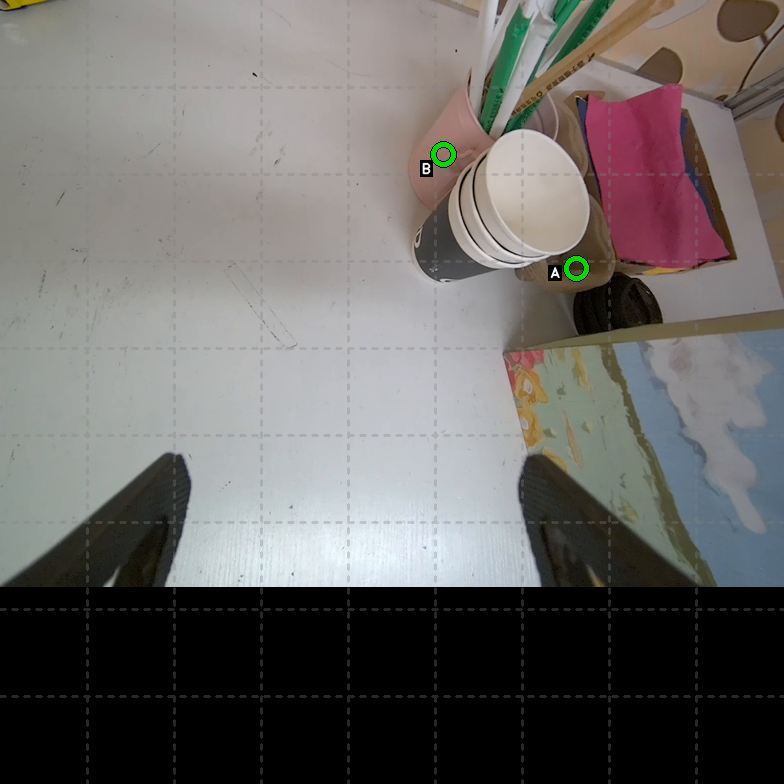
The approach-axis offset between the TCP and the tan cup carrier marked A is 27.2 cm.
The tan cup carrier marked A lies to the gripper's right.
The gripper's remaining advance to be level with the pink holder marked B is 27.4 cm.
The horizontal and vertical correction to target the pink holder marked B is 8.3 cm right and 4.2 cm up.
